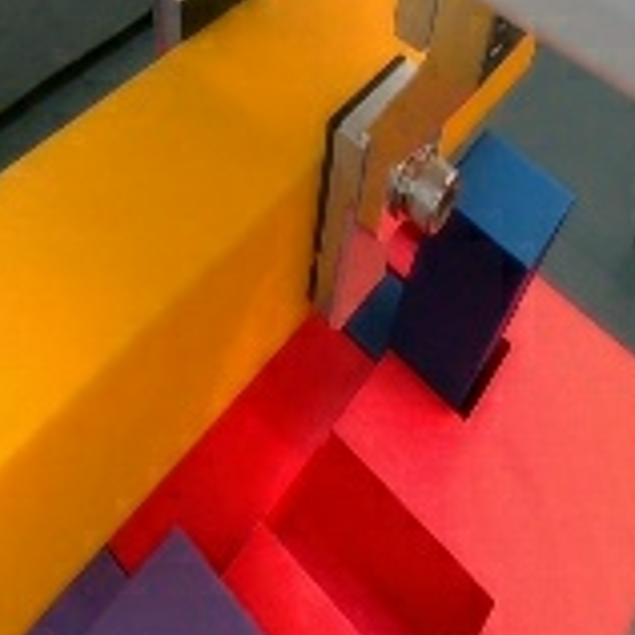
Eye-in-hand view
Q1. So how far away from us is the spot at (x=440, y=162) in this picture?
A1. Roughly 11.1 cm

Q2. Which one is more in the foreground, the spot at (x=22, y=371) or the spot at (x=516, y=632)?
A2. The spot at (x=22, y=371)

Q3. Looking at this photo, what's the depth of the spot at (x=174, y=243)?
A3. Roughly 10.0 cm

Q4. Camera distance of the spot at (x=315, y=247)?
A4. Roughly 12.9 cm

Q5. How far away from the viewer does the spot at (x=347, y=343) sit?
A5. Roughly 23.4 cm

Q6. I'd like the distance from the camera to the spot at (x=359, y=206).
A6. Roughly 11.5 cm

